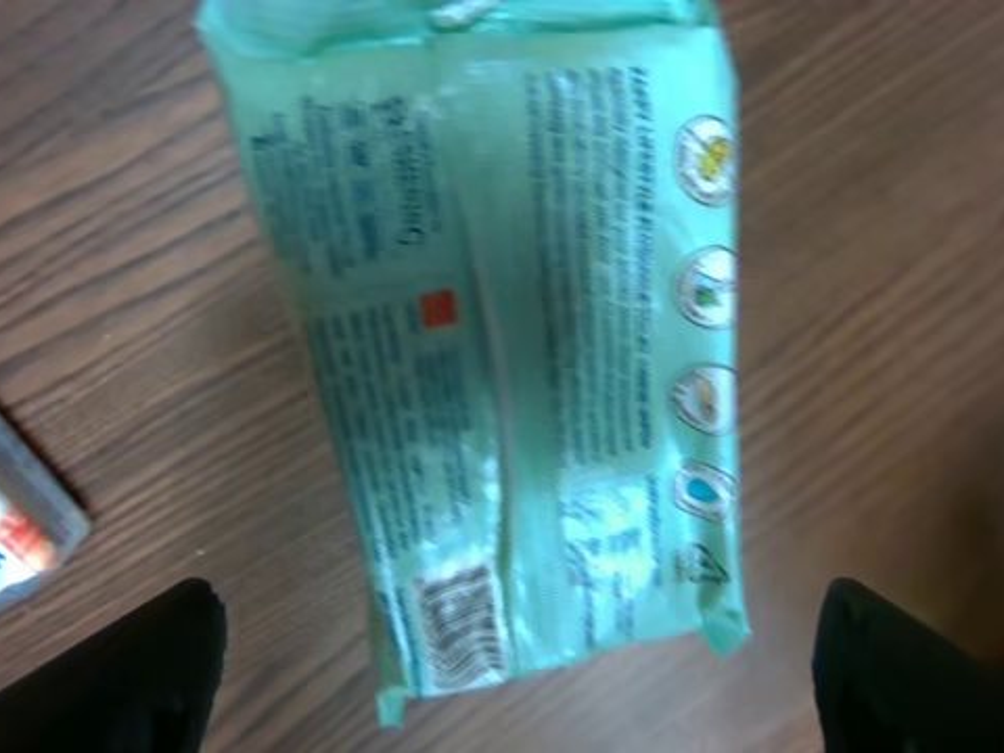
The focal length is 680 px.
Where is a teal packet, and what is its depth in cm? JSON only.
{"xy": [488, 143], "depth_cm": 9.3}
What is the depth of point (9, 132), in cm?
17.2
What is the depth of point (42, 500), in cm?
18.6
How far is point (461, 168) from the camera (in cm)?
9.4
